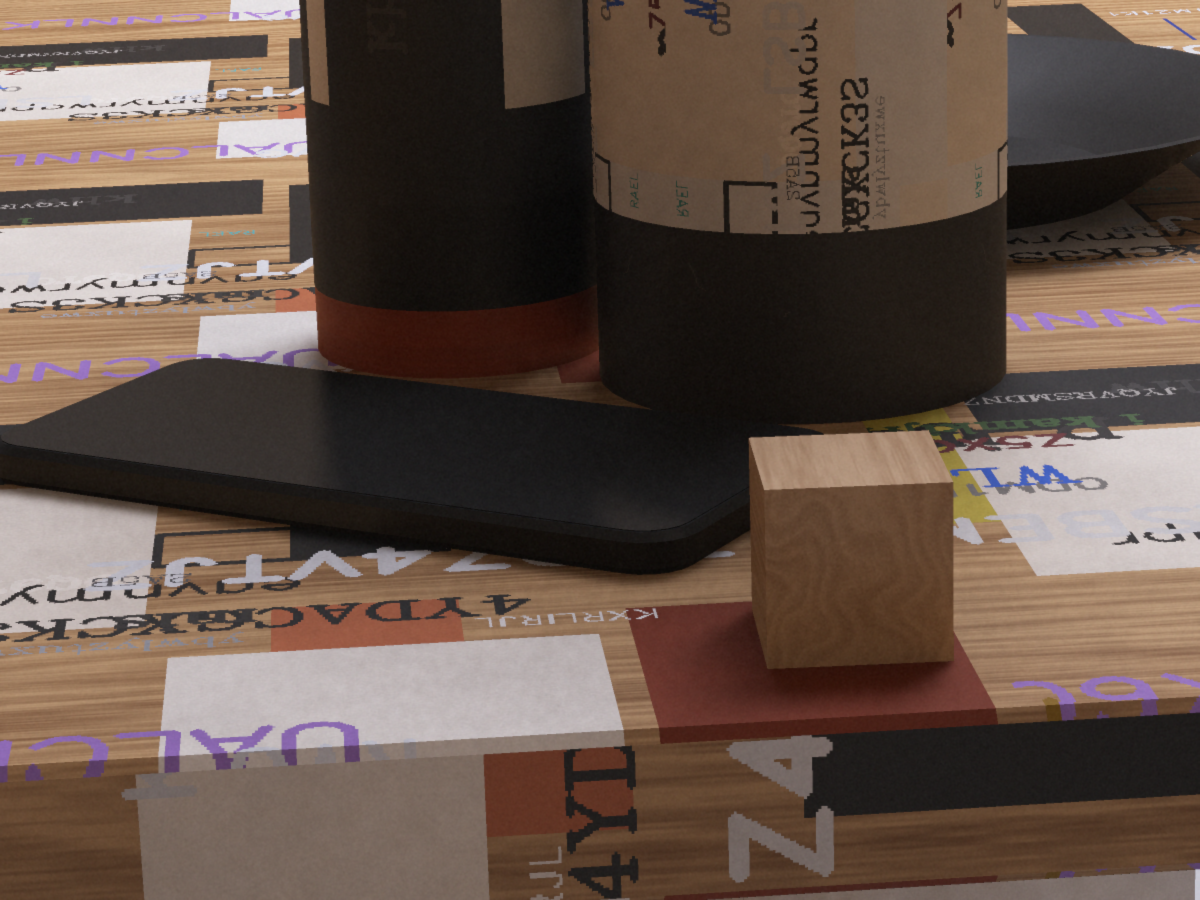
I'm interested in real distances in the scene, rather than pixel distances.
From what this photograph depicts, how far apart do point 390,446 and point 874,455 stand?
13.0 centimetres

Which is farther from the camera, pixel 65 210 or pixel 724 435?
pixel 65 210

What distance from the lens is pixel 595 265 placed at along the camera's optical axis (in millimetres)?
794

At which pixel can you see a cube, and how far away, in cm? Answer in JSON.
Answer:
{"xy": [851, 549], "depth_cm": 59.0}

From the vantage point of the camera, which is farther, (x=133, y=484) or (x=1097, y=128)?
(x=1097, y=128)

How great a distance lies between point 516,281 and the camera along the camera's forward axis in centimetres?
77.7

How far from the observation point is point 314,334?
82.1cm

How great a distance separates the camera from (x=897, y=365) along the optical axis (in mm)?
737

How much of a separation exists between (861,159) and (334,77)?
0.402 feet

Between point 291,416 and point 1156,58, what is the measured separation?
363mm

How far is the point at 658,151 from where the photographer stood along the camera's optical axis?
0.733 metres

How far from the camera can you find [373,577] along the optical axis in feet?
2.129

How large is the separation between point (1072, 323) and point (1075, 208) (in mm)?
99

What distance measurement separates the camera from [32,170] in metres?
1.011

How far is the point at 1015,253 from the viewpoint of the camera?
0.877 metres

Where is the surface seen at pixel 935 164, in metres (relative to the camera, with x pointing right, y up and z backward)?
(0.068, 0.058, -0.730)

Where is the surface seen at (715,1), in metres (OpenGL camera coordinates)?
(0.023, 0.089, -0.717)

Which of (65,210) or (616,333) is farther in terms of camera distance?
(65,210)
